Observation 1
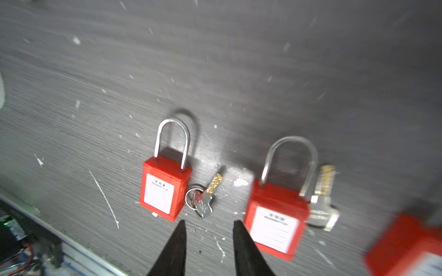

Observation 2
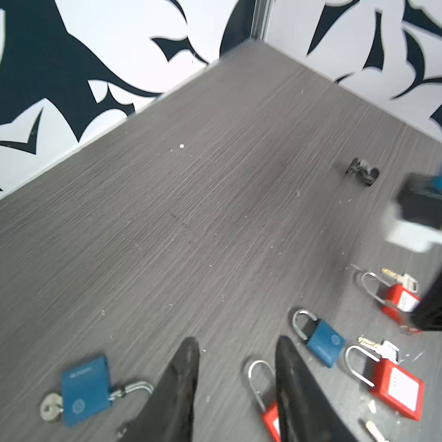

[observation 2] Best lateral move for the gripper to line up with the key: right.
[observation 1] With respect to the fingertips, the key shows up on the right side of the frame.
